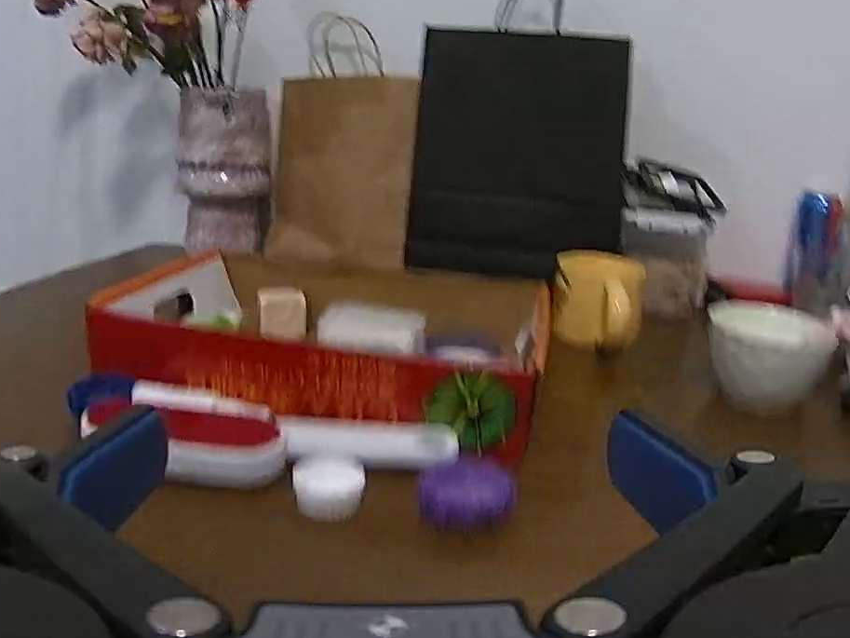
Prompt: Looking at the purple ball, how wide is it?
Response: approx. 55 millimetres

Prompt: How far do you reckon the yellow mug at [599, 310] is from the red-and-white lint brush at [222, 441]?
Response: approx. 414 millimetres

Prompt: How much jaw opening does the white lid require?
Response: approx. 41 millimetres

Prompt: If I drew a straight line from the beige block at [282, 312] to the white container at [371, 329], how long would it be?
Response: approx. 103 millimetres

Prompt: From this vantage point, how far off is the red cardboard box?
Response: approx. 446 millimetres

